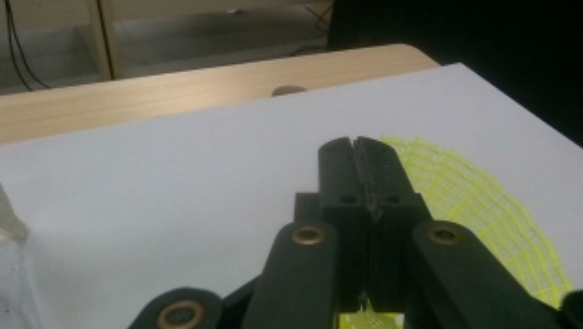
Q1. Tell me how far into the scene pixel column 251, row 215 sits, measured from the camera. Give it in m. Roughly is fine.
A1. About 0.30 metres.

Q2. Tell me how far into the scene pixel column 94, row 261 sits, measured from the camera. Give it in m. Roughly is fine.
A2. About 0.26 metres.

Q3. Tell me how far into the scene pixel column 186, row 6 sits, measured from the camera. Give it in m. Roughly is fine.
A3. About 1.46 metres.

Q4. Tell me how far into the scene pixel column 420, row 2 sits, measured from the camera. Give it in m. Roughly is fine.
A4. About 1.20 metres.

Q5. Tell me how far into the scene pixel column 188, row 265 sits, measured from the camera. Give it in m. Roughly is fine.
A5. About 0.26 metres.

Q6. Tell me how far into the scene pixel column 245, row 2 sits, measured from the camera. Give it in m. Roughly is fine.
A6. About 1.56 metres.

